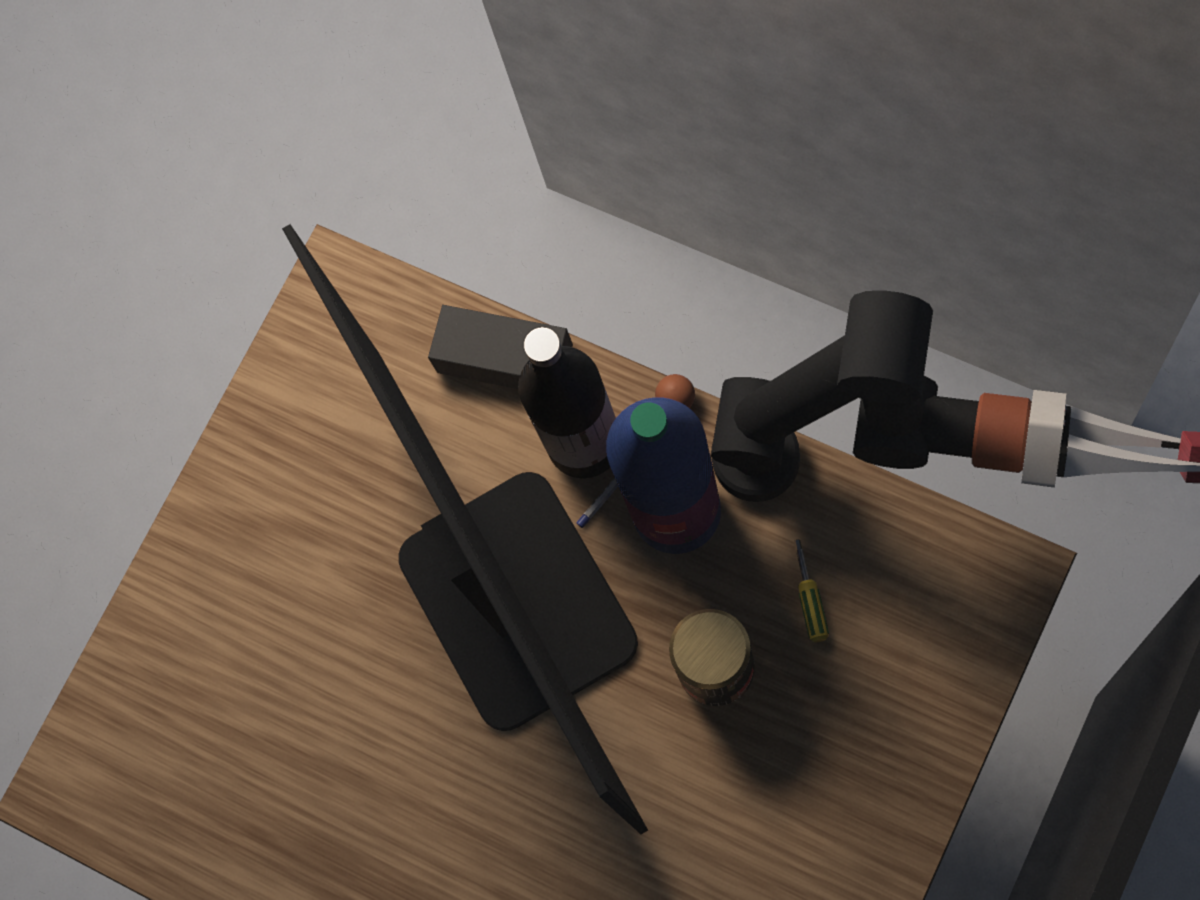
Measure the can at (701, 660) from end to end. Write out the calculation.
Real span ≈ 7.2 cm
Edges: (675, 670), (750, 644)
Span in the image = √((750 − 675)² + (670 − 644)²) = 79 px
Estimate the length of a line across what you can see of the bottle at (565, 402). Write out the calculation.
Real span ≈ 7.2 cm
Edges: (531, 419), (603, 384)
Span in the image = √((603 − 531)² + (419 − 384)²) = 80 px
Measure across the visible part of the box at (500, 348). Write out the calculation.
Real span ≈ 6.7 cm
Edges: (494, 383), (506, 317)
Span in the image = √((506 − 494)² + (383 − 317)²) = 67 px
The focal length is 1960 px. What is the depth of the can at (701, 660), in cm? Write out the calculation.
Distance from the camera = focal length × real span / span in the image = 1960 × 7.2 / 79 = 178.6 cm
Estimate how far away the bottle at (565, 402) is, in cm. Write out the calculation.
Distance from the camera = focal length × real span / span in the image = 1960 × 7.2 / 80 = 176.4 cm
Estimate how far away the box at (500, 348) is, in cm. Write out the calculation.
Distance from the camera = focal length × real span / span in the image = 1960 × 6.7 / 67 = 196.0 cm
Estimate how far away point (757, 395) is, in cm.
173.6
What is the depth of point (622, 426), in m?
1.68
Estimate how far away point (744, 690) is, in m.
1.85
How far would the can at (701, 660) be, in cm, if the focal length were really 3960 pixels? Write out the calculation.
Distance from the camera = focal length × real span / span in the image = 3960 × 7.2 / 79 = 360.9 cm
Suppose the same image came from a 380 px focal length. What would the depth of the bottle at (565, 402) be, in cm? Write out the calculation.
Distance from the camera = focal length × real span / span in the image = 380 × 7.2 / 80 = 34.2 cm
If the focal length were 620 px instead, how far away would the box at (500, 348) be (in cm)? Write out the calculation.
Distance from the camera = focal length × real span / span in the image = 620 × 6.7 / 67 = 62.0 cm
